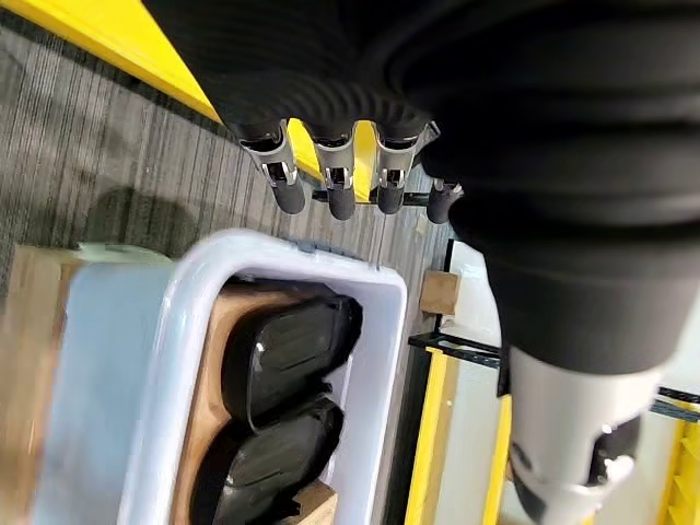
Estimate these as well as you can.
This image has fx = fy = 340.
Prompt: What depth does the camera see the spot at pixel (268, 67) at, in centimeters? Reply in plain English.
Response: The spot at pixel (268, 67) has a depth from the camera of 7.5 centimeters.

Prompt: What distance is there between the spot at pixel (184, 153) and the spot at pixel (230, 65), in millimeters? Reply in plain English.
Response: The spot at pixel (184, 153) and the spot at pixel (230, 65) are 627 millimeters apart.

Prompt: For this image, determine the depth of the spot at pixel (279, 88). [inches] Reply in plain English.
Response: In camera coordinates, the spot at pixel (279, 88) has a depth of 3.2 inches.

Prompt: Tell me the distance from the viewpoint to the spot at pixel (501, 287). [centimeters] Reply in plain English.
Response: Relative to the camera, the spot at pixel (501, 287) sits at a depth of 7.0 centimeters.

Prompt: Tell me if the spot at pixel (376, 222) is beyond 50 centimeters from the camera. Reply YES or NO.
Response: YES

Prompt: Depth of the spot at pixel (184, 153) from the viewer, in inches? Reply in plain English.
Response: From the lens, the spot at pixel (184, 153) is about 23.9 inches away.

